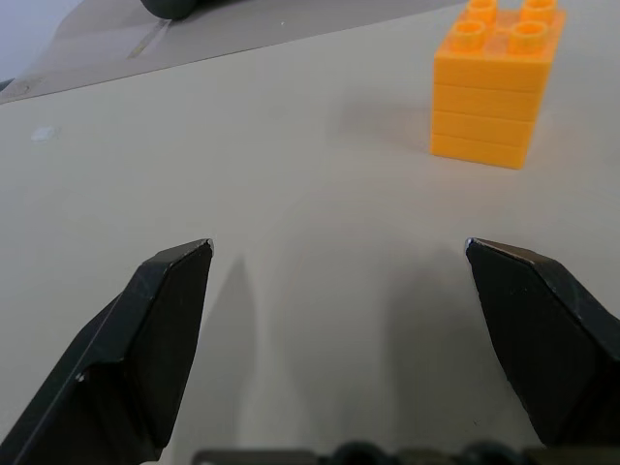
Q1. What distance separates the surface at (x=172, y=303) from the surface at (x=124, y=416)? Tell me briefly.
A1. About 20 mm.

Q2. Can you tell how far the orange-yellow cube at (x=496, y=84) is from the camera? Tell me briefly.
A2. Roughly 115 mm.

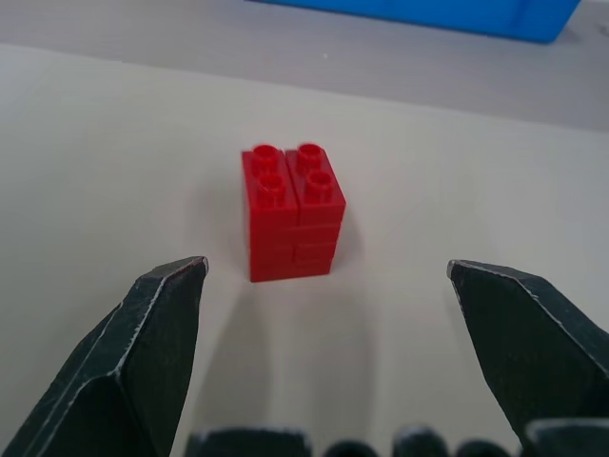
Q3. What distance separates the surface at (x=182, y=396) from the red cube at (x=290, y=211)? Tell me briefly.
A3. About 57 mm.

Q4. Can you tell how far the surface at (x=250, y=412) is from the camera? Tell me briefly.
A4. Roughly 100 mm.

